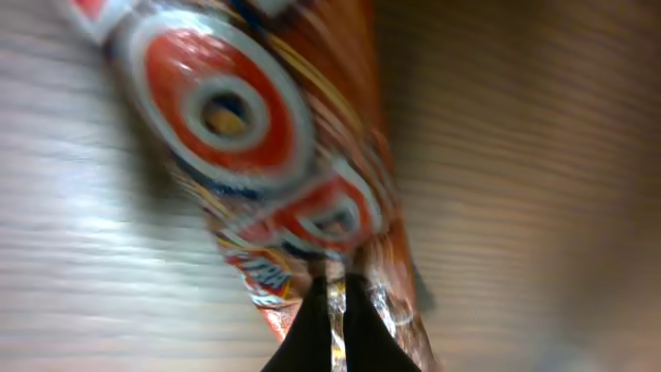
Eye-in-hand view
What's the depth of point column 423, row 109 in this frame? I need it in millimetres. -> 86 millimetres
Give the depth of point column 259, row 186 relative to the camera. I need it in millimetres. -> 85 millimetres
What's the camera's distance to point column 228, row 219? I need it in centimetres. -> 8.9 centimetres
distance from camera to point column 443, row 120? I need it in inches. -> 3.5 inches
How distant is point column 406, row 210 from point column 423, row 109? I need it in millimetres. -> 32 millimetres
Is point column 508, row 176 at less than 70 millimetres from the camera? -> No
